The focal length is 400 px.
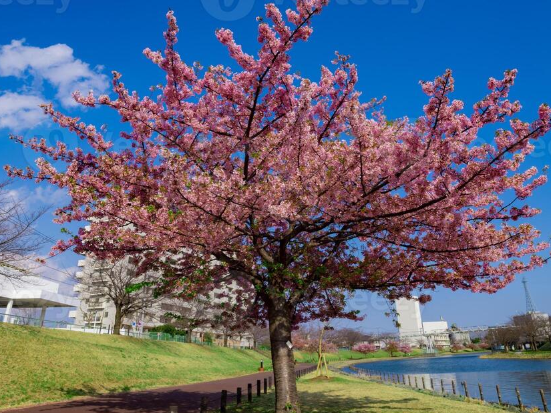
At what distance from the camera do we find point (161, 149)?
910cm

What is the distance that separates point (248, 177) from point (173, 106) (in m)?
2.72

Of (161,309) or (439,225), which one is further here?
(161,309)

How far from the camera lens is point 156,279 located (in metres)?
11.8

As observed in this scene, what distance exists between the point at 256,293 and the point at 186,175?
600 centimetres

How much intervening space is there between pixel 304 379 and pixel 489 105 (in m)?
31.1

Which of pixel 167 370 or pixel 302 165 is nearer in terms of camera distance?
pixel 302 165

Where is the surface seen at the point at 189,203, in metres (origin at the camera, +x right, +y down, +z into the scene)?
(-1.96, -0.10, 9.16)

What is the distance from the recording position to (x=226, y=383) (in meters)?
33.3

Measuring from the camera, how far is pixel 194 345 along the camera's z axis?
50156 millimetres

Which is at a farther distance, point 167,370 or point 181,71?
point 167,370

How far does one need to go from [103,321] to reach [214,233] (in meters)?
71.0

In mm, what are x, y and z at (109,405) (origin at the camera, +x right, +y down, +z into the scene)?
(-6647, 7856, 16995)

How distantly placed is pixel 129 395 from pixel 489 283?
17.9 m

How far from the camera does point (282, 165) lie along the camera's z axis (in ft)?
32.9

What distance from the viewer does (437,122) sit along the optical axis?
26.5 feet

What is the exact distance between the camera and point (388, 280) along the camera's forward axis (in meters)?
12.0

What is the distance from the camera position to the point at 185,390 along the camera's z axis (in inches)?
991

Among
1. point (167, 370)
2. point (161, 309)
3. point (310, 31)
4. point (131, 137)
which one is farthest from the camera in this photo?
point (161, 309)

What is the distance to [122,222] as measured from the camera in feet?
34.2

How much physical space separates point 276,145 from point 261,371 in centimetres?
4225

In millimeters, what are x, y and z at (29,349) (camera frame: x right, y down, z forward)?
(-12973, 7431, 22042)

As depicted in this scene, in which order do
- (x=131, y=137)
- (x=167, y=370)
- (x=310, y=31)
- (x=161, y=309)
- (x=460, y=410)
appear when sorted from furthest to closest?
1. (x=161, y=309)
2. (x=167, y=370)
3. (x=460, y=410)
4. (x=131, y=137)
5. (x=310, y=31)
